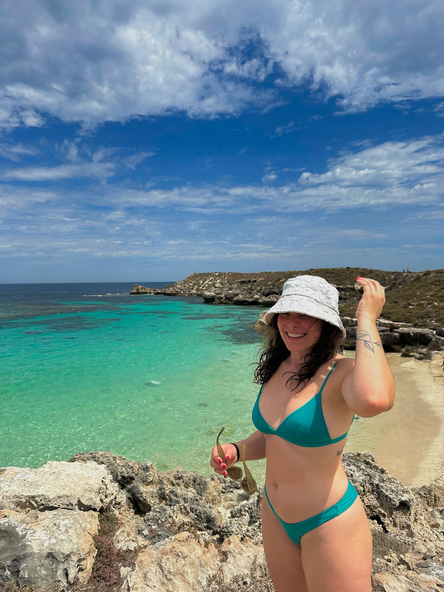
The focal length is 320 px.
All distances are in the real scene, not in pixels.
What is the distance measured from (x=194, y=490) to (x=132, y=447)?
371 cm

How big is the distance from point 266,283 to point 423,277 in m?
27.6

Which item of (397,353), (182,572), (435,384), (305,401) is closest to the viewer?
(305,401)

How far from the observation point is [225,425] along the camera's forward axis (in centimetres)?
881

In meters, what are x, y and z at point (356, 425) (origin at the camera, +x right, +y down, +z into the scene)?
(3.49, 3.36, 8.23)

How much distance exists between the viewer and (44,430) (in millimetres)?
8391

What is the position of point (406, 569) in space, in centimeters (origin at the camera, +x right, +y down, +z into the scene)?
(146, 216, 252)

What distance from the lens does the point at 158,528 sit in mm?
3656

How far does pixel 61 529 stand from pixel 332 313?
307 centimetres

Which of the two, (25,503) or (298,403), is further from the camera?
(25,503)

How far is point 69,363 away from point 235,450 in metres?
15.1

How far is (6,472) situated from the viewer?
3.81m

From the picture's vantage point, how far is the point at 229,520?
369 cm

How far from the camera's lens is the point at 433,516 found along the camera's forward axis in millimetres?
3635

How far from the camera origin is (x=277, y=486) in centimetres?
171

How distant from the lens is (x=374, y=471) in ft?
13.3

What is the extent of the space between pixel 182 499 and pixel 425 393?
31.1ft

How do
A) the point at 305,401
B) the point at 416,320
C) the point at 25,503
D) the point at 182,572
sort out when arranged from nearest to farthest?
the point at 305,401 → the point at 182,572 → the point at 25,503 → the point at 416,320

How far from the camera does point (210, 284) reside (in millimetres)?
72438

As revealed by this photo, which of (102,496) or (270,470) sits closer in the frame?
(270,470)

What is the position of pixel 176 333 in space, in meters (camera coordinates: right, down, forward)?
(-3.42, 2.79, 23.86)

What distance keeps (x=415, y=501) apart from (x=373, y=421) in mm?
5103

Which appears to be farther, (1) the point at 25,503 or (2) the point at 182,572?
(1) the point at 25,503
